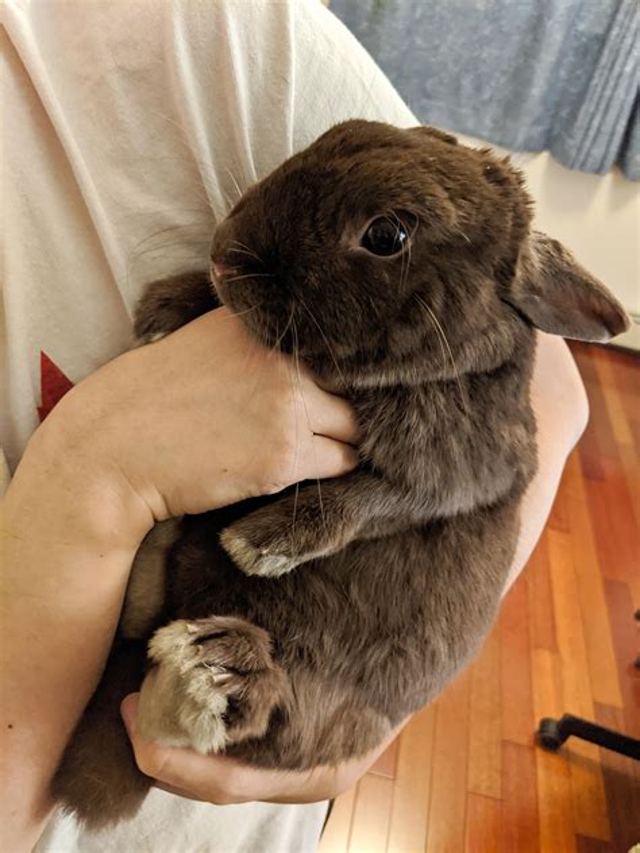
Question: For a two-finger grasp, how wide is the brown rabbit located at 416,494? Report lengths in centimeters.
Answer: Around 16.2 cm

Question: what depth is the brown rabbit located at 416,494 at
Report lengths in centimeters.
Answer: Around 37.9 cm

